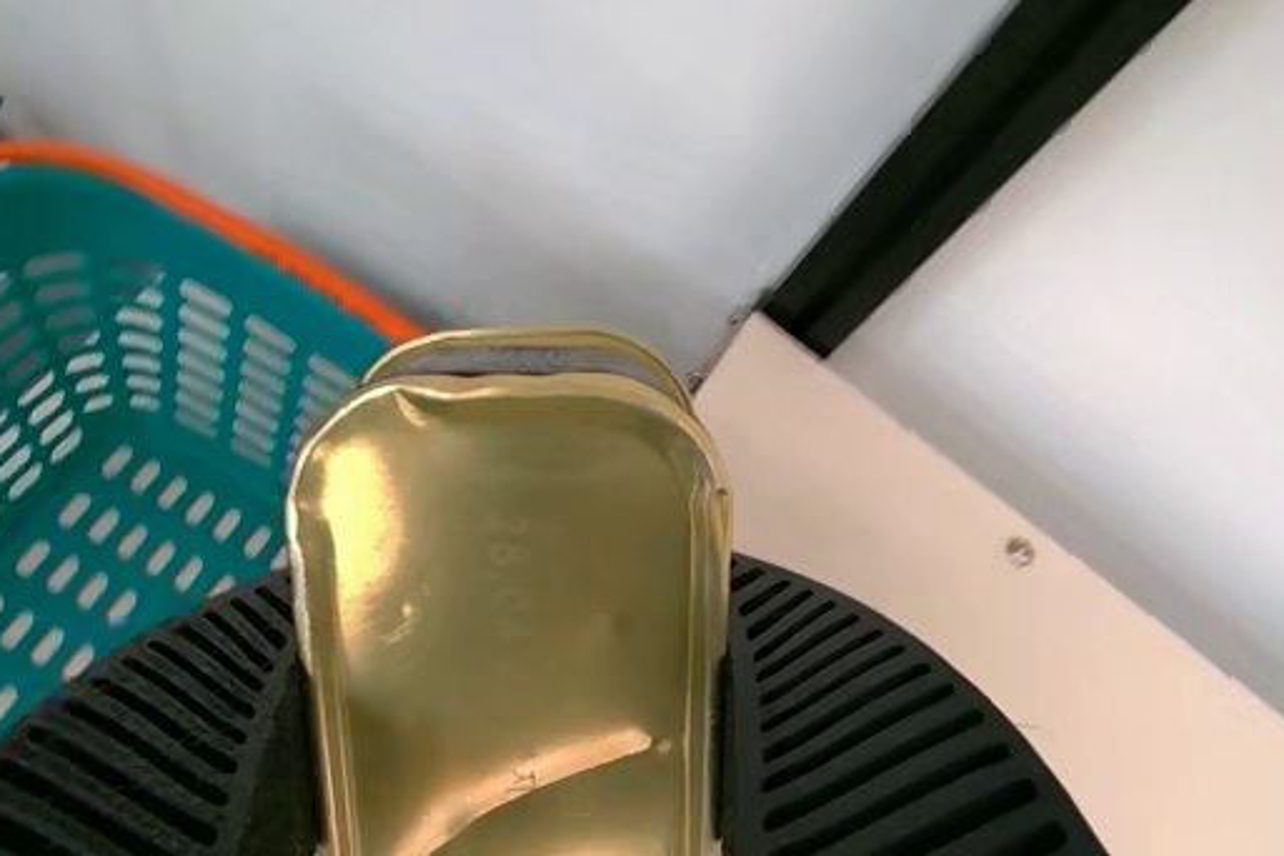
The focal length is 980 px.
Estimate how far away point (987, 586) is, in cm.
44.1
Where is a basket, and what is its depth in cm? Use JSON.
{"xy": [68, 501], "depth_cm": 53.1}
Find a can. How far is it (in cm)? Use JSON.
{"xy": [519, 754], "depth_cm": 11.2}
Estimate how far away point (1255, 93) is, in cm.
33.5
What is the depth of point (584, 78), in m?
0.455
